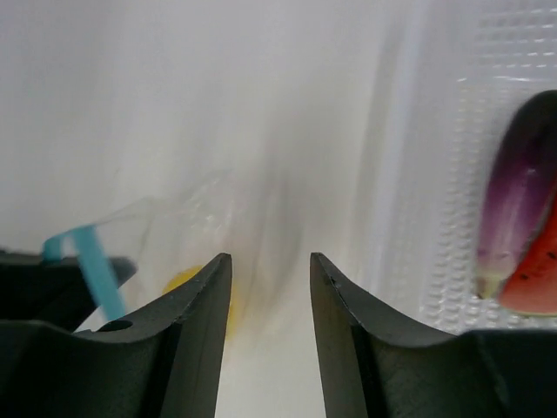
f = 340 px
the spot at [151, 38]-the spot at [283, 321] closer to camera: The spot at [283, 321].
the spot at [410, 149] distance from lens: 12.8 inches.
the spot at [171, 353] observed depth: 2.4 inches.
the spot at [242, 187] distance from lens: 15.1 inches.
depth gap the spot at [80, 122] vs the spot at [30, 303]: 10.2 inches.
